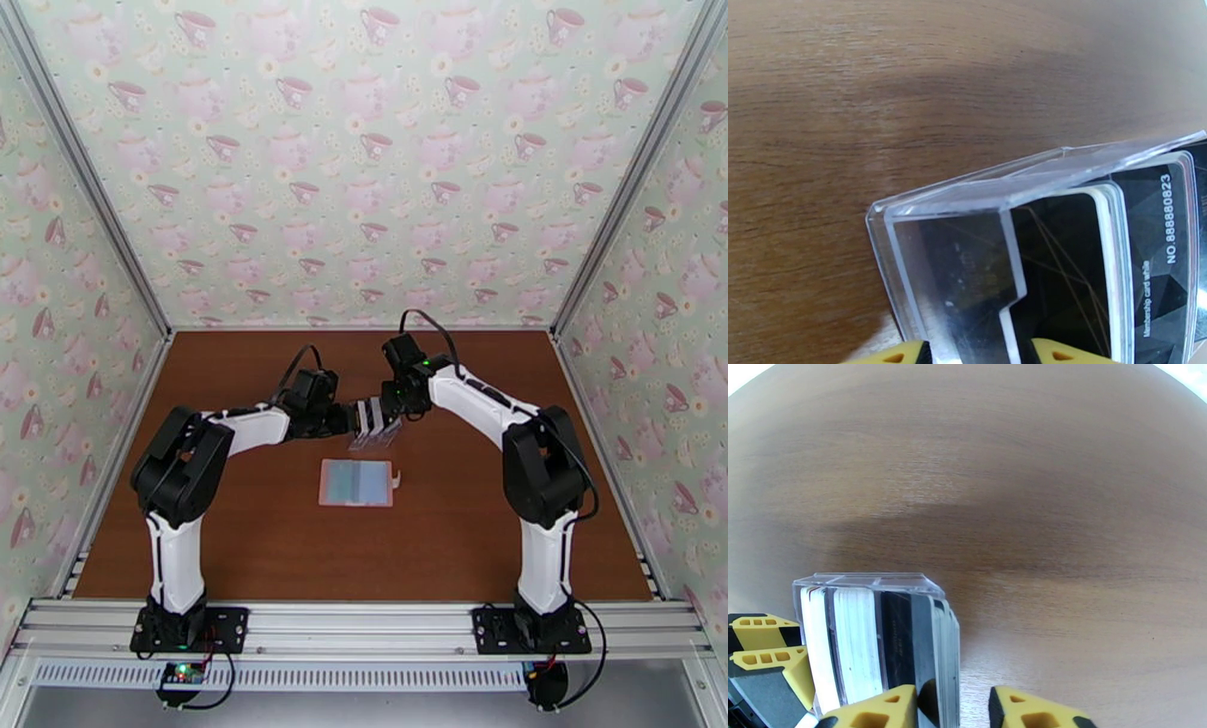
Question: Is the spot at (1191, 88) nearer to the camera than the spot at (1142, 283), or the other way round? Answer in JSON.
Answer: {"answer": "spot at (1142, 283)"}

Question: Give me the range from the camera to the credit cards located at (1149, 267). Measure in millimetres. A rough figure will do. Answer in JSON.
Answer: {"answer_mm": 79}

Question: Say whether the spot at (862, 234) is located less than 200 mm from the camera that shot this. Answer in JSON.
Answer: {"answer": true}

